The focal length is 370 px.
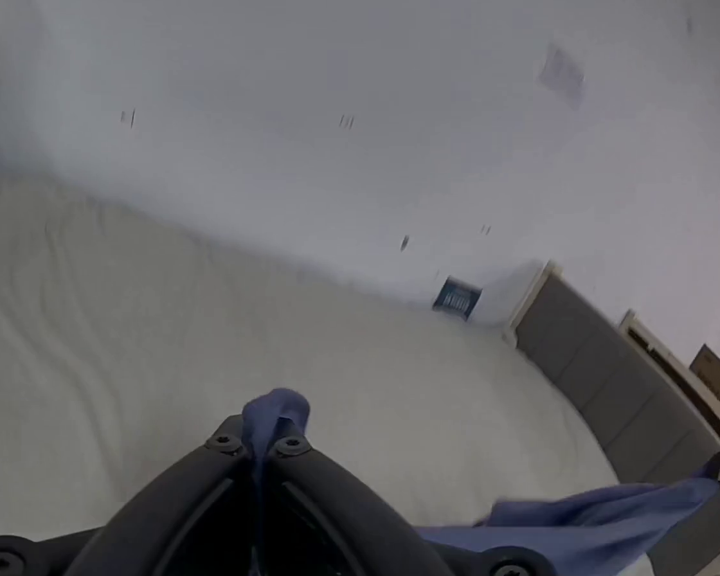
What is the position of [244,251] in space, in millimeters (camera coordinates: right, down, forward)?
(-336, -106, 1031)

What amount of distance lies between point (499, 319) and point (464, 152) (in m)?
0.702

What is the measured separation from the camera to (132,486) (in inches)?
13.42

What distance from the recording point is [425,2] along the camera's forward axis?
875 mm

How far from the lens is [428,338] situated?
108.7cm

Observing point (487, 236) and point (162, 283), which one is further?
point (487, 236)

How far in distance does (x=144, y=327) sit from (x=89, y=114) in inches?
30.69

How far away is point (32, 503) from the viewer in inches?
9.58

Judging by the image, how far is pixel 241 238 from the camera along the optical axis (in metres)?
1.107

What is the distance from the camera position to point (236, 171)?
1008 millimetres

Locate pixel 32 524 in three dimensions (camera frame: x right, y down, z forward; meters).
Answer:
(-0.321, 0.273, 0.226)

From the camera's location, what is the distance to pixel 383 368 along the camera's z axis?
2.761ft

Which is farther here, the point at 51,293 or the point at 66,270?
the point at 66,270

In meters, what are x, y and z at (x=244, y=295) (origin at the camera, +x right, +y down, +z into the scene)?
(-0.270, 0.019, 0.831)

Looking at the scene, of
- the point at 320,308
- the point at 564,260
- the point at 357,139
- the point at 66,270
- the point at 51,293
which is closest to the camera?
the point at 51,293

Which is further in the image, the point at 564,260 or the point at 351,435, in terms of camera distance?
the point at 564,260

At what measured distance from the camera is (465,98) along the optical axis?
1042 millimetres

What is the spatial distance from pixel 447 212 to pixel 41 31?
4.860 ft

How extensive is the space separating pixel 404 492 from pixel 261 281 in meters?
0.617

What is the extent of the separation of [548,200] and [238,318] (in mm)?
1175

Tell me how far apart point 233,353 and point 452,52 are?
3.418ft

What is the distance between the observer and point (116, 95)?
2.652ft

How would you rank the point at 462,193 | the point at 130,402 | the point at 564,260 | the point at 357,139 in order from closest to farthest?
the point at 130,402 < the point at 357,139 < the point at 462,193 < the point at 564,260
